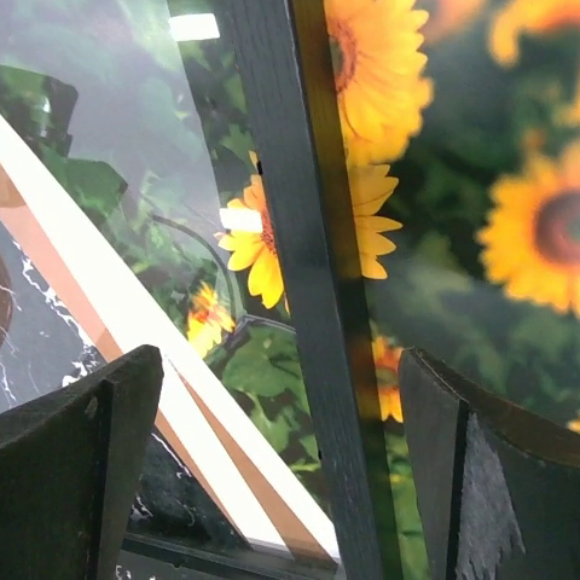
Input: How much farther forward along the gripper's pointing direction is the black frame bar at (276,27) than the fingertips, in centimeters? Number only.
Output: 6.6
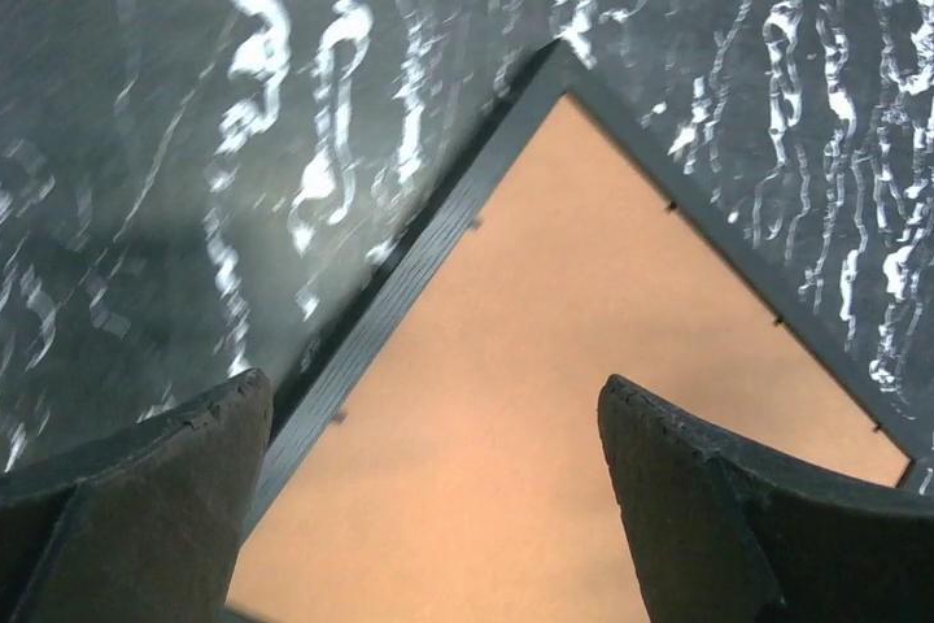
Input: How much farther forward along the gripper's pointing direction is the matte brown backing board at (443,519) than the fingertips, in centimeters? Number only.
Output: 2.7
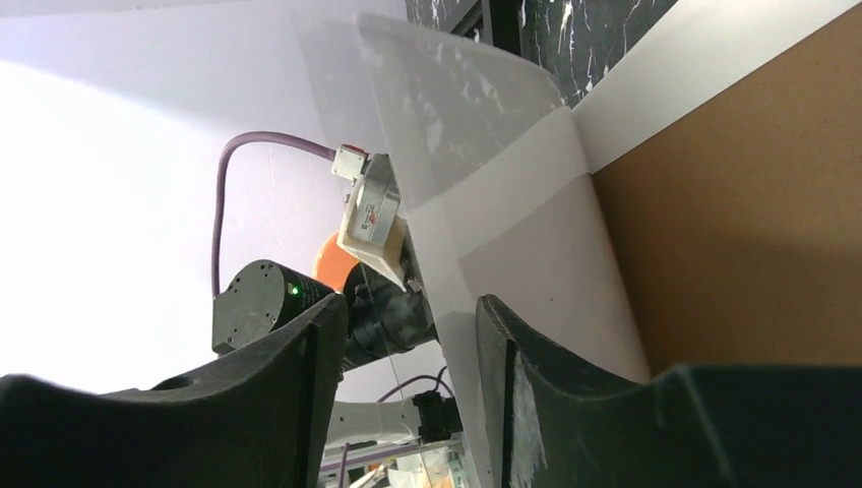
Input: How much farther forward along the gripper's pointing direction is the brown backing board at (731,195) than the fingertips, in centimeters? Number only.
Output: 5.6
